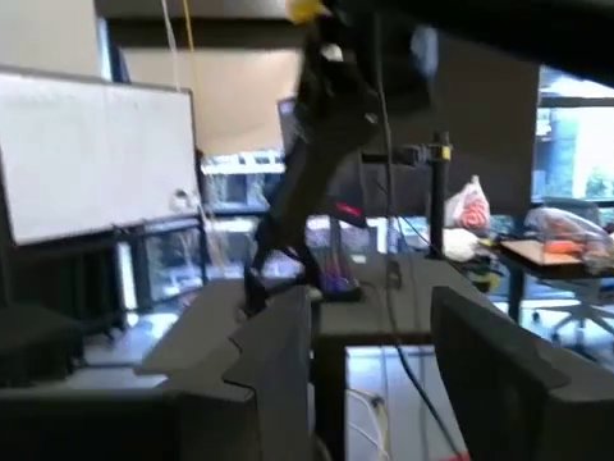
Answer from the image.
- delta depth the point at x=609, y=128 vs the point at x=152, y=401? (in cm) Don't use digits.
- Three hundred twenty centimetres
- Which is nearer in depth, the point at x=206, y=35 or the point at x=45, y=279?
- The point at x=45, y=279
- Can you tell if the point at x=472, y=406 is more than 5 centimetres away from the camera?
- Yes
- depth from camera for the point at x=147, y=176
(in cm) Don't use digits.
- Two hundred eighty-one centimetres
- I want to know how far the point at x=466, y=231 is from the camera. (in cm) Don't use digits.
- Two hundred ninety-six centimetres
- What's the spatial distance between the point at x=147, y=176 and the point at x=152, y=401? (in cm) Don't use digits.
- Two hundred ninety-eight centimetres
